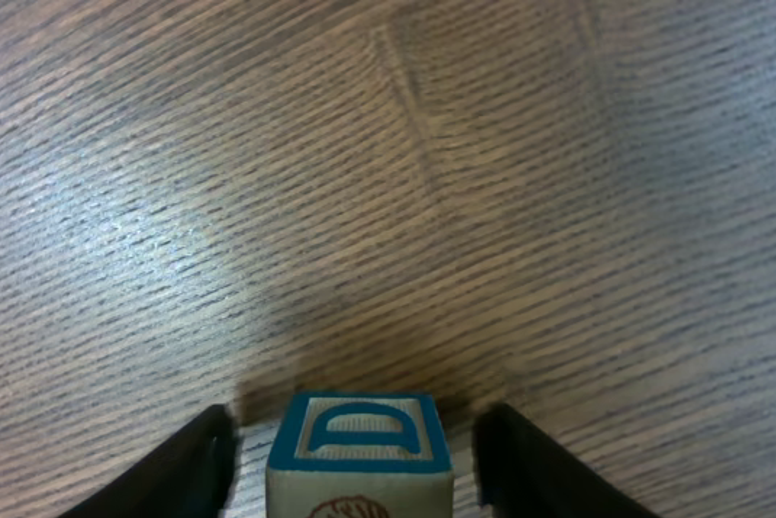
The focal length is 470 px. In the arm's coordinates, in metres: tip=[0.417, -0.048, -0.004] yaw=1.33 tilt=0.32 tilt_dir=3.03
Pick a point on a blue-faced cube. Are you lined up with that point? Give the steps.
Blue-faced cube: at (360, 470)
Going straight down, the gripper lands at: (358, 428)
Error right in the picture ≈ 0.001 m
Error up in the picture ≈ 0.007 m (measured parallel to the ground, though from here the point appears below the landing spot)
Picture right, in the arm's axes = (cos(yaw), sin(yaw)) = (cos(1.33), sin(1.33)) = (0.238, 0.971)
Picture up, in the arm's axes = (-sin(yaw), cos(yaw)) = (-0.971, 0.238)
Move = error right × picture right + error up × picture up = 0.001 × (0.238, 0.971) + 0.007 × (-0.971, 0.238) = (-0.007, 0.003) m
New position = tip + move = (0.417, -0.048) + (-0.007, 0.003) = (0.410, -0.045) m
Distance to move = √((-0.007)² + 0.003²) = 0.008 m
Lined up (within 0.02 m)? 0.008 < 0.02, so yes
